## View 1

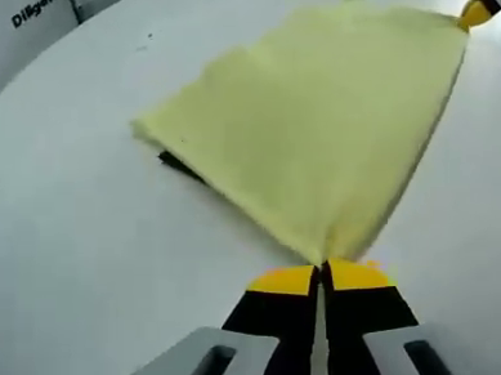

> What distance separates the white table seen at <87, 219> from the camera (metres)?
0.190 m from the camera.
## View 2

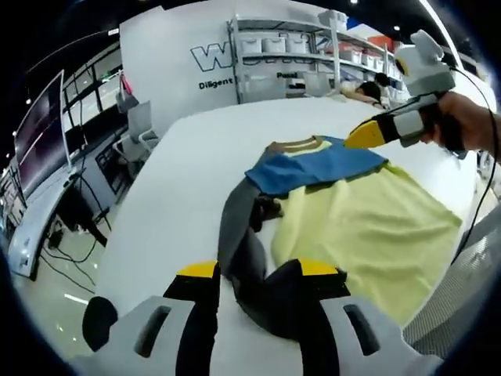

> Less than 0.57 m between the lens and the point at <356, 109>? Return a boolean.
False
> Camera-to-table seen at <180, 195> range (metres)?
The camera is 0.289 m from the table seen at <180, 195>.
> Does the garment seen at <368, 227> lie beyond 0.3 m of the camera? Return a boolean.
False
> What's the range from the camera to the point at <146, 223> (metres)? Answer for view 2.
Roughly 0.238 m from the viewpoint.
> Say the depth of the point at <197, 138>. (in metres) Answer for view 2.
It's 0.537 m away.
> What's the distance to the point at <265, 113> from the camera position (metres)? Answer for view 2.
0.693 m from the camera.
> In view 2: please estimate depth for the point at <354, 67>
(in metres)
Its depth is about 2.200 m.
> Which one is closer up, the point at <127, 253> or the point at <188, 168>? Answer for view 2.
The closer one is the point at <127, 253>.
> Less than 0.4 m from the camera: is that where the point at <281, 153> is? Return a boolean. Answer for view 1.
True
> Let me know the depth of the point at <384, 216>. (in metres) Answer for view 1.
0.139 m from the camera.
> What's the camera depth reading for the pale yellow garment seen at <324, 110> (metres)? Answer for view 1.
I'd estimate 0.187 m.
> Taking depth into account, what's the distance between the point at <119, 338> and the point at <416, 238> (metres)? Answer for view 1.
approx 0.184 m
